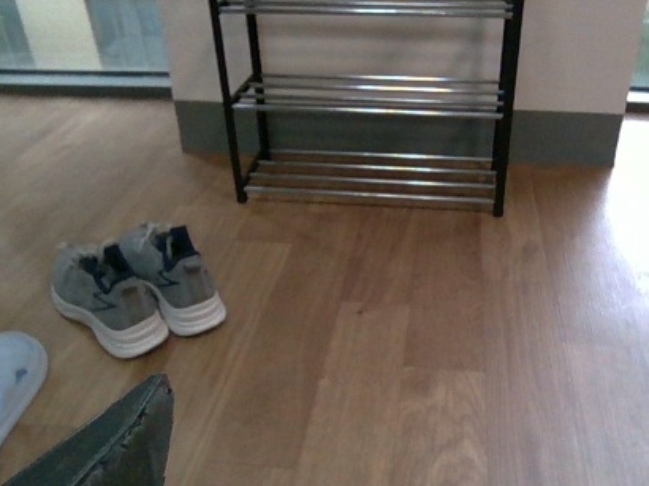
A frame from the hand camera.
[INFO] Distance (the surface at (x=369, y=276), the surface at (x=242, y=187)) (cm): 37
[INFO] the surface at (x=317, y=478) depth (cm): 70
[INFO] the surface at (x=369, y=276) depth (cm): 104
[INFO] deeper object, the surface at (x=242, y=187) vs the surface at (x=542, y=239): surface at (x=242, y=187)
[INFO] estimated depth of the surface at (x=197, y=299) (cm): 92
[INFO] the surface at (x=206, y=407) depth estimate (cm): 81
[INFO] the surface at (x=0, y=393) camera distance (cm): 82
